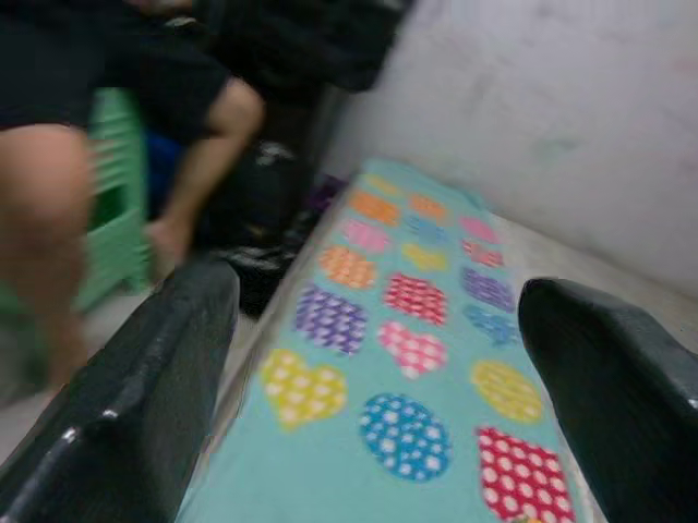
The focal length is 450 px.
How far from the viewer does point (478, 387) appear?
69.7 cm

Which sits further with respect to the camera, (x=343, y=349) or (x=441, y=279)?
(x=441, y=279)

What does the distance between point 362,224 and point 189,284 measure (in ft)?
3.060

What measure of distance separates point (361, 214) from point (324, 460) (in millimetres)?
652

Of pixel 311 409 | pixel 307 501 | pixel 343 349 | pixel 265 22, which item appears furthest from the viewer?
pixel 265 22

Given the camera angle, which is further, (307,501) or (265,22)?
(265,22)

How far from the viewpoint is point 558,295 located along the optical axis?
0.087 m

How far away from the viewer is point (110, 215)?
2.996 feet

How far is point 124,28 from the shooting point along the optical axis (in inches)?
33.33

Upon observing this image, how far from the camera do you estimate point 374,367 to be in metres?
0.642

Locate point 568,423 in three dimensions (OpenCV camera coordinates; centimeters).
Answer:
(4.1, 3.0, 8.4)

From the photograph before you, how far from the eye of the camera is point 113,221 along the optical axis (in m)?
0.925

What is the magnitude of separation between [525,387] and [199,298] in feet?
2.521

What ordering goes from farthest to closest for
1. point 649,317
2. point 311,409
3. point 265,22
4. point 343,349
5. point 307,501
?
point 265,22, point 343,349, point 311,409, point 307,501, point 649,317

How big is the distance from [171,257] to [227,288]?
1.061 m

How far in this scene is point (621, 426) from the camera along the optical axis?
0.225 ft

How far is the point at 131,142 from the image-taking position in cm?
89.0

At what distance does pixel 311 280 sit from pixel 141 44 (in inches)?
22.93

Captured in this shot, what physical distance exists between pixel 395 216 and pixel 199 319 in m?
1.066

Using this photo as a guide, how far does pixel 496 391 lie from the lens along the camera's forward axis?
0.708 m

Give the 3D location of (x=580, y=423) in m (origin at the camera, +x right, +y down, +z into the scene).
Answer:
(0.041, 0.028, 0.079)

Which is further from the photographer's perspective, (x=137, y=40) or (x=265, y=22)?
(x=265, y=22)

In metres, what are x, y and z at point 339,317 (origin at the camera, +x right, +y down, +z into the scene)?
(-0.022, 0.084, 0.706)
